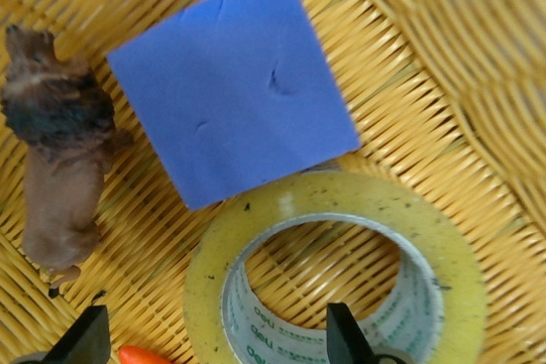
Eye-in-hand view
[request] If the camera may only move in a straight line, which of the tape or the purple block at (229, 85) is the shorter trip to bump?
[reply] the purple block
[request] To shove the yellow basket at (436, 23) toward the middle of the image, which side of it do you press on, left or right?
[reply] right
